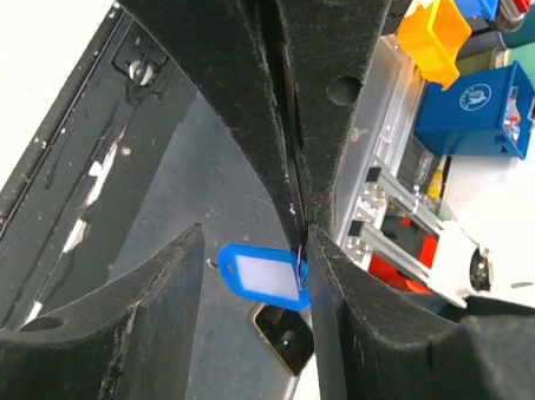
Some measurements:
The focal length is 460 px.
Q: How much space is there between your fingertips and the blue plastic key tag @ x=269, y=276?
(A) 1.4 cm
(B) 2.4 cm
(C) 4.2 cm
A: B
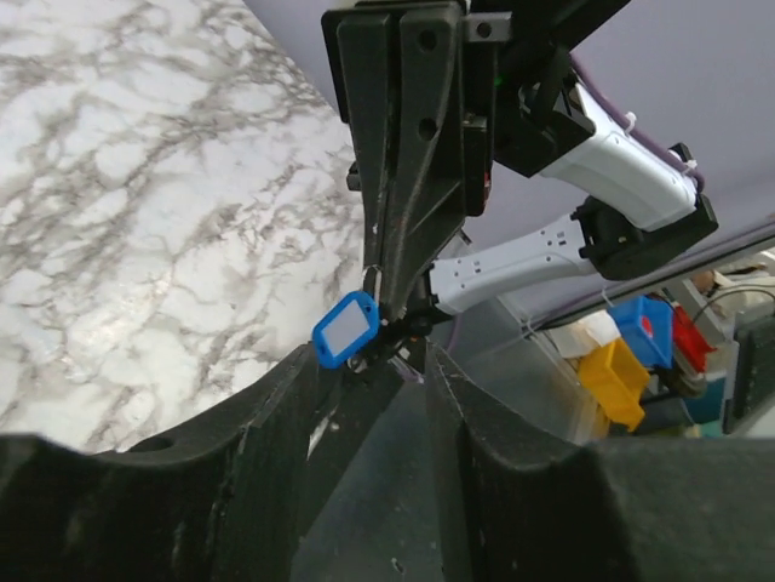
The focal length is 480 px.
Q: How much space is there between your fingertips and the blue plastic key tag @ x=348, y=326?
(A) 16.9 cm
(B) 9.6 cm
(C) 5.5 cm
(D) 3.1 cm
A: C
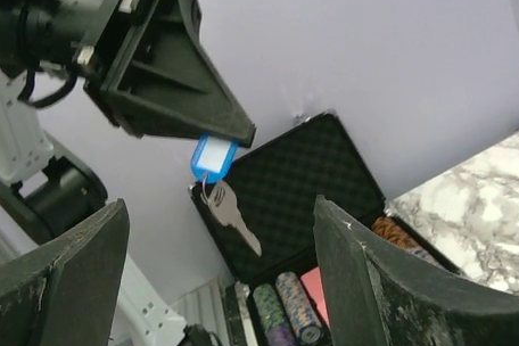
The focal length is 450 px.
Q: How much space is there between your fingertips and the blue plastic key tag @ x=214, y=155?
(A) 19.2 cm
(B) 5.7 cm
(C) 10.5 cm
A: C
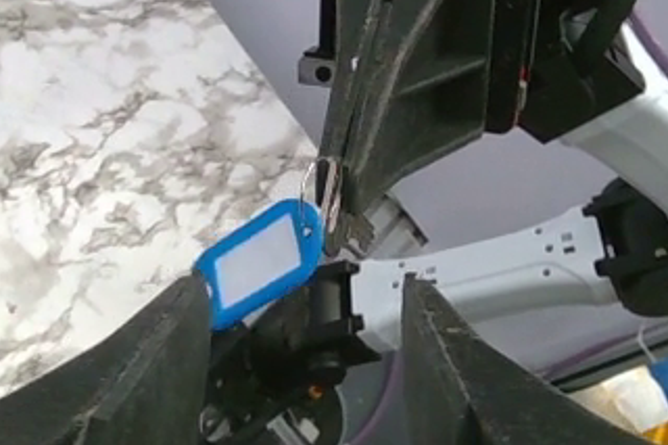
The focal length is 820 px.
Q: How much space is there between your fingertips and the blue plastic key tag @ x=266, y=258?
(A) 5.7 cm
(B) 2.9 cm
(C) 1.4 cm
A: A
